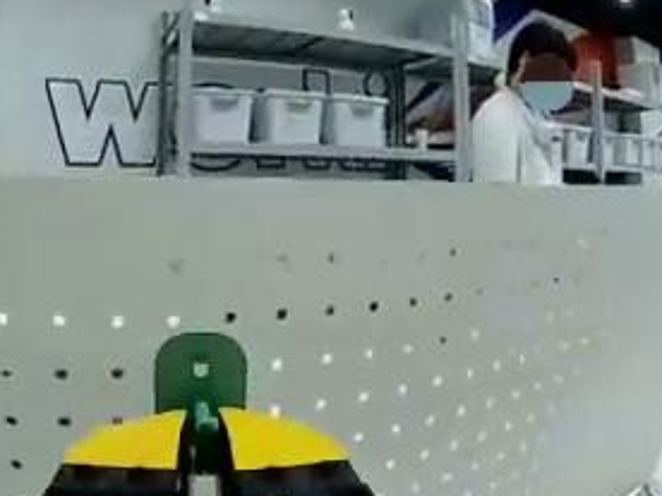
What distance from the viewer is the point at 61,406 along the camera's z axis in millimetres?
200

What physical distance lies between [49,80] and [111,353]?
2514 millimetres

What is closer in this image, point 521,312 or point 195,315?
point 195,315

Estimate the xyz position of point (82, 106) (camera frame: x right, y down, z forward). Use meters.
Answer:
(-1.241, -0.709, 2.264)

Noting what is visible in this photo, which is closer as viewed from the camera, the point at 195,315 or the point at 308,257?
the point at 195,315

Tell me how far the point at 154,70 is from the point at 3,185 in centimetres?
253.8

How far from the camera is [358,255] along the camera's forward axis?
10.05 inches

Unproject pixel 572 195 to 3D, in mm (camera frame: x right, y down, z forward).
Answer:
(175, -30, 332)

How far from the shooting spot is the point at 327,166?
2.852 m

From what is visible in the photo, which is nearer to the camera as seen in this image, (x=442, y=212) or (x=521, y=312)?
(x=442, y=212)

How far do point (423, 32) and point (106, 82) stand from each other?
1948 mm

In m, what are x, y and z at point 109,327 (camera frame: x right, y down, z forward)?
(-0.095, 0.037, 0.205)

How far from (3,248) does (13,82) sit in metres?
2.519

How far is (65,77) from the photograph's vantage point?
2204 millimetres

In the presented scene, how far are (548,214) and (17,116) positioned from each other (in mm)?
2544

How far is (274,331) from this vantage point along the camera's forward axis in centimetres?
24.1

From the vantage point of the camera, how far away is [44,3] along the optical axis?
6.858 ft

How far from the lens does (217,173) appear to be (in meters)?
2.542

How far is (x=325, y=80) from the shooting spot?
288.2 cm

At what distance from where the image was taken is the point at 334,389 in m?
0.262

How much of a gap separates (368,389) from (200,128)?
1943 millimetres

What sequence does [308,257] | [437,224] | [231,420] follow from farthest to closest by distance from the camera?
[437,224] → [308,257] → [231,420]

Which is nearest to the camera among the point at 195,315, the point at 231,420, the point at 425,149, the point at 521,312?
the point at 231,420
